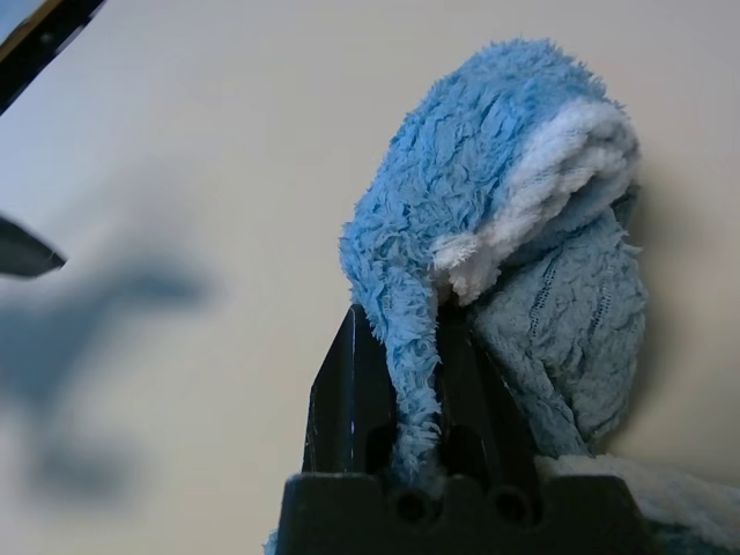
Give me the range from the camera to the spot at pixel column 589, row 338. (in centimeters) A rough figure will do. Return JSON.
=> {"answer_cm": 10}
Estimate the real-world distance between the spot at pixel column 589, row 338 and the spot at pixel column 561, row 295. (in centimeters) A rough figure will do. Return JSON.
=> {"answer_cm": 1}
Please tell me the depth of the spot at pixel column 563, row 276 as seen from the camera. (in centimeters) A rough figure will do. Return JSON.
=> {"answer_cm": 11}
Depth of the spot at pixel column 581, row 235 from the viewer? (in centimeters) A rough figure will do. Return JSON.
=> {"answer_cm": 11}
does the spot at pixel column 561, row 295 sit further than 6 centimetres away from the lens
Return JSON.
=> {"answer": true}
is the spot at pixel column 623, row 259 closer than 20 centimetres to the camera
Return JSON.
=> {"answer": true}
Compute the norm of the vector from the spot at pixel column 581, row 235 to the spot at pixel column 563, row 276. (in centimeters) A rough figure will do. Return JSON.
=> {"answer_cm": 1}
